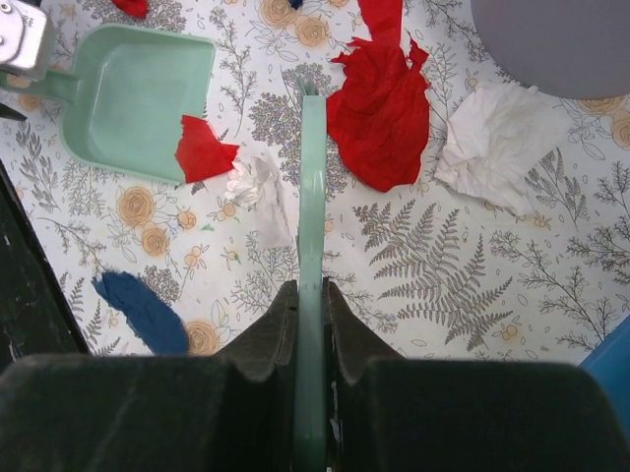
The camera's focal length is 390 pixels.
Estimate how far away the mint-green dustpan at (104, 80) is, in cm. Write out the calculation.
True span ≈ 14.6 cm
Endpoints: (87, 163), (116, 25)
Span in the image = sqrt((116 - 87)^2 + (163 - 25)^2) = 141 px
Depth = focal length * true span / span in the image = 390 * 14.6 / 141 = 40.4 cm
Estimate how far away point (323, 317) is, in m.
0.106
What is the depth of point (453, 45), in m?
0.336
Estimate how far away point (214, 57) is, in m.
0.374
